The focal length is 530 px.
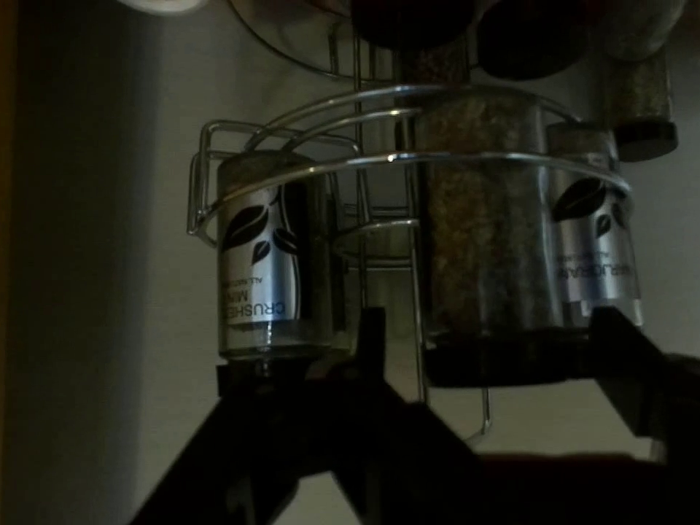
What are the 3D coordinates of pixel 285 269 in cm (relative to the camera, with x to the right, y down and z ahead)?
(-2.4, 0.3, 20.2)

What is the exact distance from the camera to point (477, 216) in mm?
157

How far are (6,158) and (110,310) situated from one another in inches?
4.07

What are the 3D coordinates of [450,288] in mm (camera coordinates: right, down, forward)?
(30, 8, 159)

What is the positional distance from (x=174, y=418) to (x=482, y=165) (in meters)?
0.218

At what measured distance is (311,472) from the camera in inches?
4.69

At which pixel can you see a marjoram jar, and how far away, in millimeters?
(595, 234), 175 millimeters

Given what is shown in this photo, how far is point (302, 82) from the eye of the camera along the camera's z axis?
33.1cm

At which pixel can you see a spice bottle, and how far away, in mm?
[488, 249], 155 mm

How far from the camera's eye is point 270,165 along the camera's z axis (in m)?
0.205

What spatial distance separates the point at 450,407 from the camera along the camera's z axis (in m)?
0.326

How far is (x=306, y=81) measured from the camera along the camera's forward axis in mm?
331

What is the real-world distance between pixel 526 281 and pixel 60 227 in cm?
25.2

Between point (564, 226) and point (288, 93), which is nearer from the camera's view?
point (564, 226)

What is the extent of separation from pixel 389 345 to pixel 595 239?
0.162 meters

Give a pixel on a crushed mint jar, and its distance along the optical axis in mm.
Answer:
(262,254), 201 mm

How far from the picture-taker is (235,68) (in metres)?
0.327

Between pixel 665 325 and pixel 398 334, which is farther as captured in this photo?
pixel 665 325

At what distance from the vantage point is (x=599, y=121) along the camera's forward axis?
359 millimetres

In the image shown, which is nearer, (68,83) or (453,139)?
(453,139)
